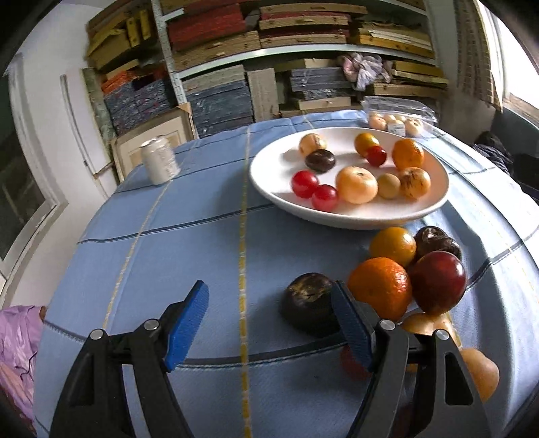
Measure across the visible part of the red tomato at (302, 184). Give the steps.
Actual span ≈ 3.0 cm
Endpoints: (296, 195), (311, 172)
Span in pixels = √((311 - 296)² + (195 - 172)²) = 27 px
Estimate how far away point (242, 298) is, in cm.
16.0
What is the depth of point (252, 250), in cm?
19.7
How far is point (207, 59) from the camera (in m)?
0.88
